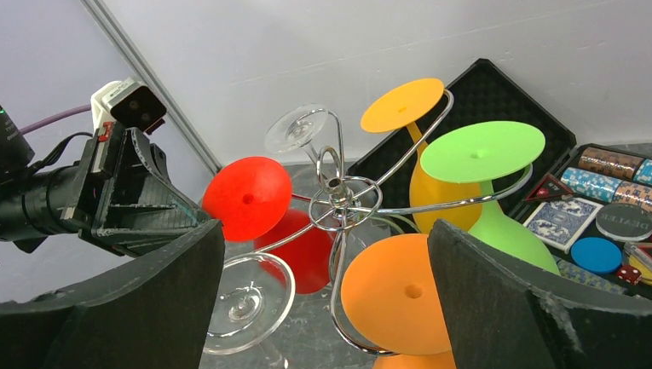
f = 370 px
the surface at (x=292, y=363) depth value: 55.0 centimeters
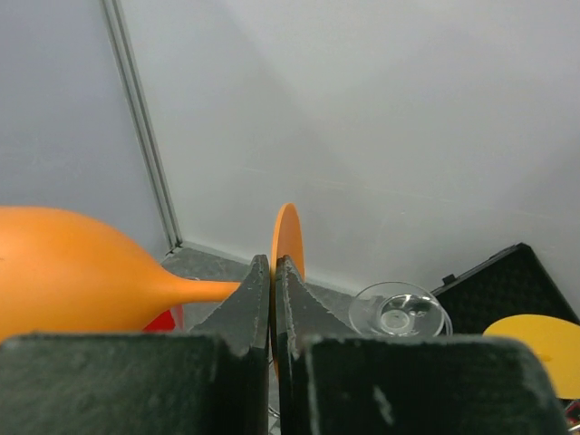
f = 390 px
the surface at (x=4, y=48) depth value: 64.4 centimeters
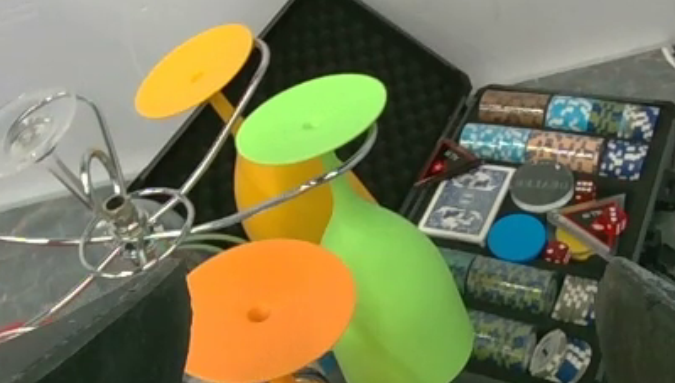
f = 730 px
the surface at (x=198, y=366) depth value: 26.5 centimeters
